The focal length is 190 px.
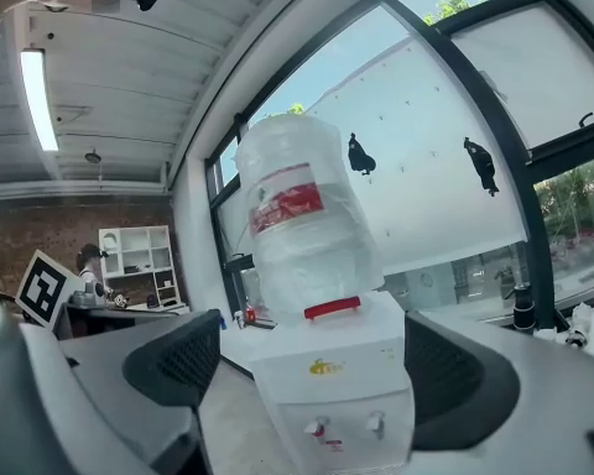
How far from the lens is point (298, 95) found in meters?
1.301

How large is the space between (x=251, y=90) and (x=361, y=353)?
216.0 cm

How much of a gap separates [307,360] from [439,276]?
89.8cm

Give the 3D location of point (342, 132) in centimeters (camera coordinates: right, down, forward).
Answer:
(28.4, -66.9, 108.0)

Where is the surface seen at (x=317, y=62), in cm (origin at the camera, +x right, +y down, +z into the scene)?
(14.1, -136.6, 112.9)

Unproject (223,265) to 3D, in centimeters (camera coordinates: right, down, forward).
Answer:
(-94.6, 36.0, 233.5)

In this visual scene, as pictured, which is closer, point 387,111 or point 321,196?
point 321,196

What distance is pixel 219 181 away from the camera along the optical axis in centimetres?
246.6

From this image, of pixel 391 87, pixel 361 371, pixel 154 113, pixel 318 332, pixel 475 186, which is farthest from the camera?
pixel 154 113

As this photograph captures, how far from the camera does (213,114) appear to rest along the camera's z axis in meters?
1.738

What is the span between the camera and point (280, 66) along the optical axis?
1.324m

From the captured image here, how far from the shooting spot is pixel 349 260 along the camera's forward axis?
0.331m

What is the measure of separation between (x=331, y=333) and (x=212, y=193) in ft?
8.632

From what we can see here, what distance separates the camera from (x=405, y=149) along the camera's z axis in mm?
832

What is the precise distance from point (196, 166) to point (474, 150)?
9.870 feet

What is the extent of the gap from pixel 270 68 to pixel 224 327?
277.7 centimetres

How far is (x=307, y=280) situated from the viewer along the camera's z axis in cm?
34.2

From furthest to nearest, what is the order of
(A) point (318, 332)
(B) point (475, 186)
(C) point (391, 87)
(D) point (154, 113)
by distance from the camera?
(D) point (154, 113), (C) point (391, 87), (B) point (475, 186), (A) point (318, 332)

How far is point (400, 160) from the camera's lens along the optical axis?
86.0 cm

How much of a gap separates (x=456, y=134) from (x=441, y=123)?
0.093 meters

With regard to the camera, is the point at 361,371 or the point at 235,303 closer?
the point at 361,371

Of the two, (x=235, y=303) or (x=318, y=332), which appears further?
(x=235, y=303)

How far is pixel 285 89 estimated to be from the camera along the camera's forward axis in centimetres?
140.5
